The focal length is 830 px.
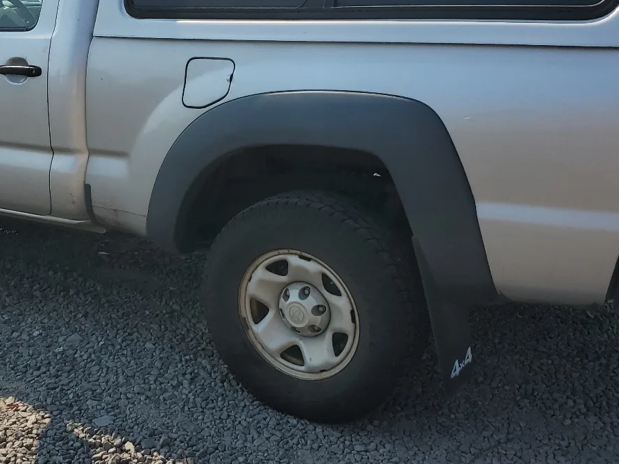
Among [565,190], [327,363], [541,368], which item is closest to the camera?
[565,190]

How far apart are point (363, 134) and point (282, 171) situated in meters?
0.60

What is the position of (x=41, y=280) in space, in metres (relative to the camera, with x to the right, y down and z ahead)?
(-1.45, 0.27, 4.39)

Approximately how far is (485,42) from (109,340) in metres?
2.16

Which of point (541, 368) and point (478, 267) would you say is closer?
point (478, 267)

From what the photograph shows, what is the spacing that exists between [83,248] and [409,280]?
255 cm

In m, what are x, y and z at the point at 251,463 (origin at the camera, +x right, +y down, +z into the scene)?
(-0.20, 0.80, 2.89)

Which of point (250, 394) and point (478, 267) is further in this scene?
point (250, 394)

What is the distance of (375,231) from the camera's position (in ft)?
9.33

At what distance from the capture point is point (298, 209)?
290cm

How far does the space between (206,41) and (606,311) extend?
2331 mm

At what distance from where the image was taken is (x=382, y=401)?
9.85ft

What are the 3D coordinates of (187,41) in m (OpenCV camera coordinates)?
(-0.46, -0.72, 3.07)

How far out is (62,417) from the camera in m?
3.12

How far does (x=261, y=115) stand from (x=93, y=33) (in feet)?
3.07

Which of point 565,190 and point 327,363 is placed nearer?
point 565,190

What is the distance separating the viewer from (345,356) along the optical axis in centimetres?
298

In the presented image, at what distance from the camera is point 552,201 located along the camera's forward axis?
8.47 ft

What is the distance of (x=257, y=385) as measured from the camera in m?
3.16

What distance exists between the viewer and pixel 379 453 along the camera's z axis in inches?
118

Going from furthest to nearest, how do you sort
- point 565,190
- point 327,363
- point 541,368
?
1. point 541,368
2. point 327,363
3. point 565,190

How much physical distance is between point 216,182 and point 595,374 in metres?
1.74

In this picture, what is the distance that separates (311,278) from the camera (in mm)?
2952
